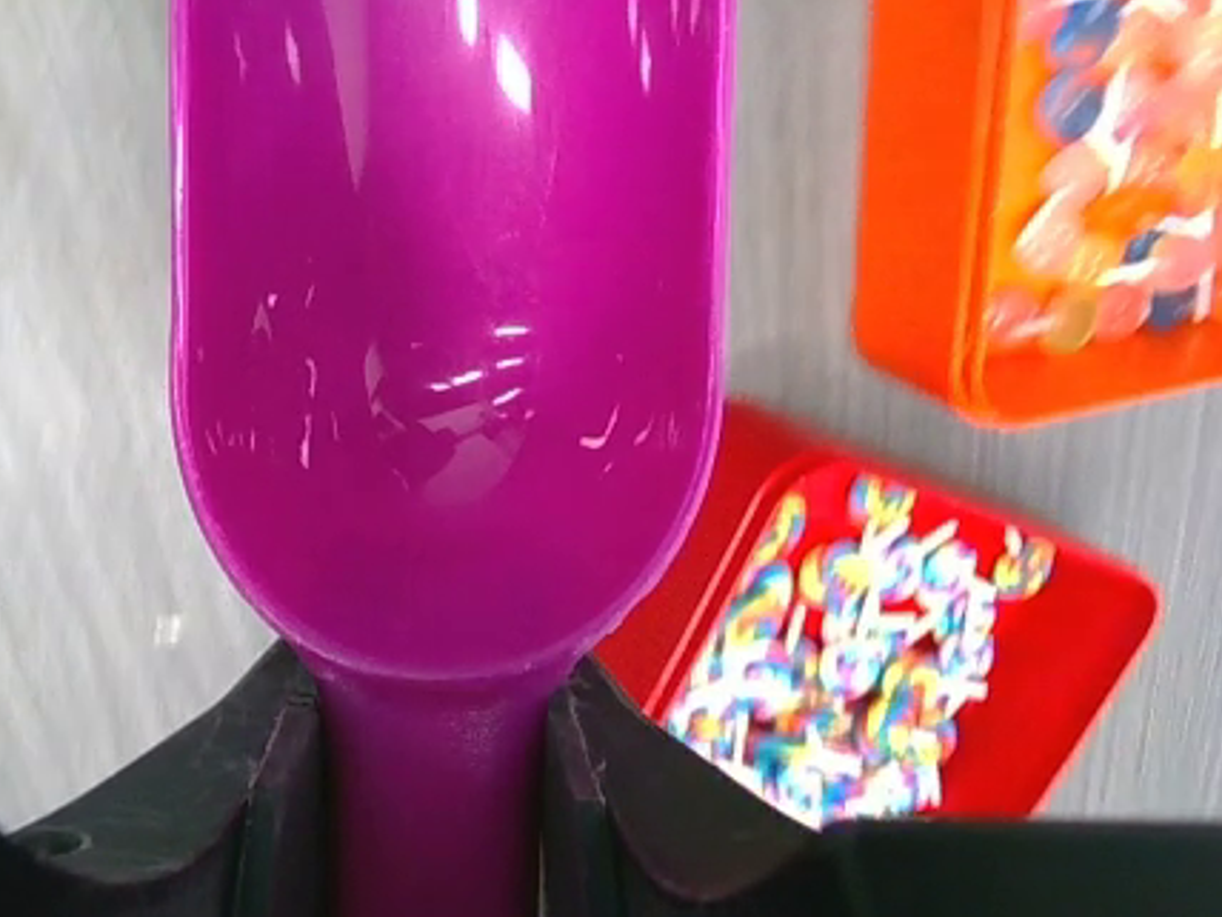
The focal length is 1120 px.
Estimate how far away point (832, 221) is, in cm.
35.8
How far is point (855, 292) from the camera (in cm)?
37.0
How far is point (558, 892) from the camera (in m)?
0.098
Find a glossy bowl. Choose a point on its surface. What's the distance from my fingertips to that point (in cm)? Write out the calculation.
Where the fingertips would meet: pixel (440, 649), depth ≈ 14.9 cm
Glossy bowl: pixel (452, 258), depth ≈ 13.5 cm
Forward = object depth - fingertip depth = 13.5 - 14.9 = -1.4 cm
Right of the fingertips ≈ 0.2 cm
Down from the fingertips ≈ -4.9 cm
Straight-line distance = √(forward² + right² + down²) = √((-1.4)² + 0.2² + (-4.9)²) = 5.1 cm
